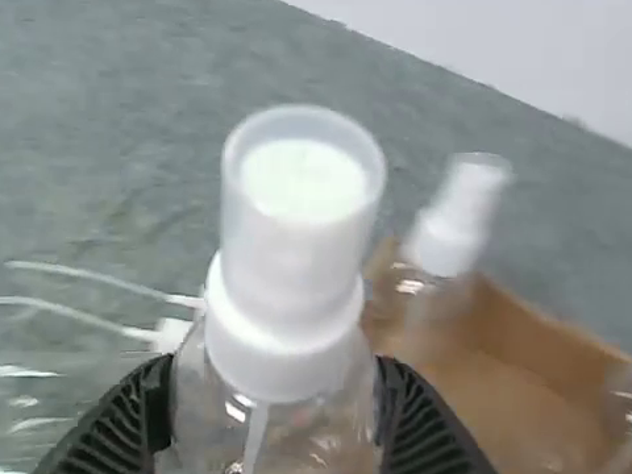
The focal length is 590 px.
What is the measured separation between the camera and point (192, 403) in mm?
111

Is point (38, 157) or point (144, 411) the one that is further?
point (38, 157)

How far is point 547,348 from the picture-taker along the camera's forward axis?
32.3 cm

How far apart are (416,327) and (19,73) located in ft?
1.01

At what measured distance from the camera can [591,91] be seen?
0.47 metres

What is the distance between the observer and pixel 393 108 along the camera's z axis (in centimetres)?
45.2

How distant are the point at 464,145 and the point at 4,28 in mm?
337

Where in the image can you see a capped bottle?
(291,273)

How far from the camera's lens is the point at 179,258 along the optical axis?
330mm

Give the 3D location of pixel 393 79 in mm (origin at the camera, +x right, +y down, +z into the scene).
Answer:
(60, -122, 469)

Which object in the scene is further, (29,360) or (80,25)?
(80,25)

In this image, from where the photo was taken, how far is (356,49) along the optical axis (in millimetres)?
480

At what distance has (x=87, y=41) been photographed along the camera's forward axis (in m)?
0.42

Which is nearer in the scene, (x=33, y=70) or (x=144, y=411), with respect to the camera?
(x=144, y=411)

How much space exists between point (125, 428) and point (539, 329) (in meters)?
0.27

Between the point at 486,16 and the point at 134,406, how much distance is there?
441 millimetres

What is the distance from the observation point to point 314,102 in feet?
1.45

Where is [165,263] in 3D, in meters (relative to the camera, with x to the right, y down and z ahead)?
(-0.084, 0.015, 0.327)
